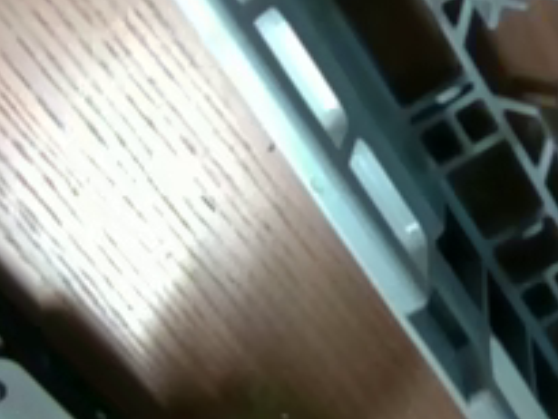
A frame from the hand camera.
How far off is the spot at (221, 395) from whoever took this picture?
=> 0.350 metres
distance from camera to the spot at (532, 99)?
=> 0.281 metres
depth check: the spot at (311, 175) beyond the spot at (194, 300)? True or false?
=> false
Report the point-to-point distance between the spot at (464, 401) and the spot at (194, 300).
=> 0.141 metres
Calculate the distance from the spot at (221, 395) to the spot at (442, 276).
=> 0.138 metres
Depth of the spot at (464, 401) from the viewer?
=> 0.221 metres
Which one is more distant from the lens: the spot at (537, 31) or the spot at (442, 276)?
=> the spot at (537, 31)
